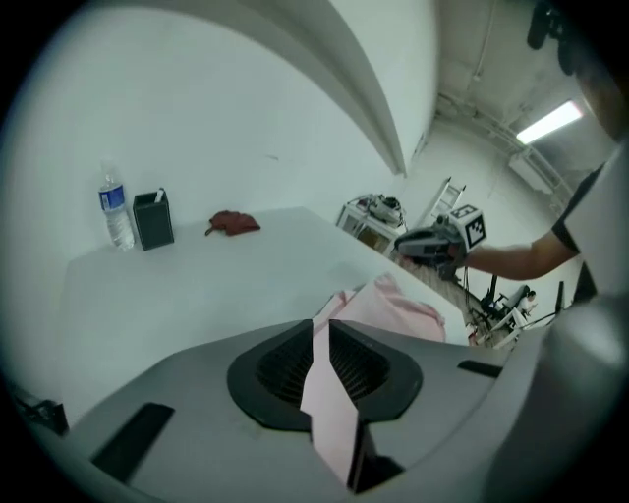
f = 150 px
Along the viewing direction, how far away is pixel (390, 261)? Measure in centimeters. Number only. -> 64.6
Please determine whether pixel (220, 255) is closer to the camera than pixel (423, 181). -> yes
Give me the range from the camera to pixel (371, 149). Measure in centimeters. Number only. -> 106.1
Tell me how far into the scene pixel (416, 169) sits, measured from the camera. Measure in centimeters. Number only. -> 257.1
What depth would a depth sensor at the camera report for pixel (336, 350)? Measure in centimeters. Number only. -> 9.4
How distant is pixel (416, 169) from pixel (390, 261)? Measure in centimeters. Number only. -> 313.2
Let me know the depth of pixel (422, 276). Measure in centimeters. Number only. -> 245.1
